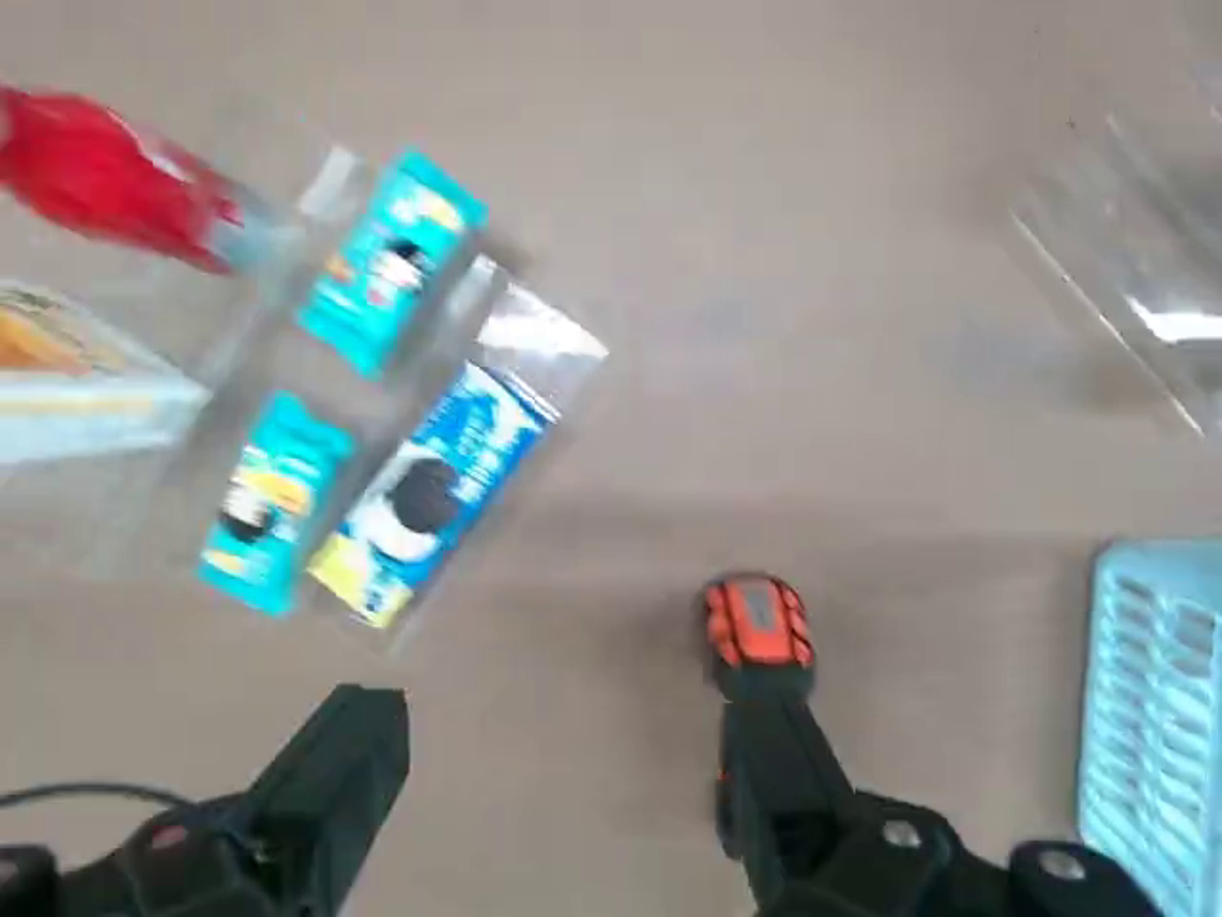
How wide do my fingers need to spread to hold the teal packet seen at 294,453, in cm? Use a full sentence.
The teal packet seen at 294,453 is roughly 5.2 cm across.

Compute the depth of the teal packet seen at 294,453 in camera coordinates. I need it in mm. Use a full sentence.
Measured from the camera, the teal packet seen at 294,453 is 432 mm away.

